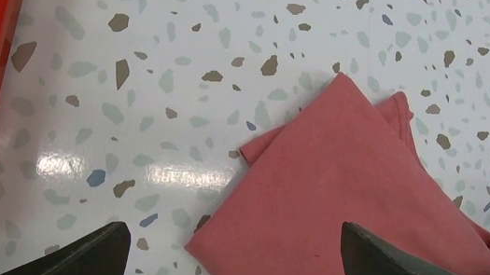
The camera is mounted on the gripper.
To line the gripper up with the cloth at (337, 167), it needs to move 8.5 centimeters to the right.
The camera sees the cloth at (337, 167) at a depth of 32.9 centimeters.
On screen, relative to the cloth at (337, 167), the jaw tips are lower.
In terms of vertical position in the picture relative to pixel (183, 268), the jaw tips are further up.
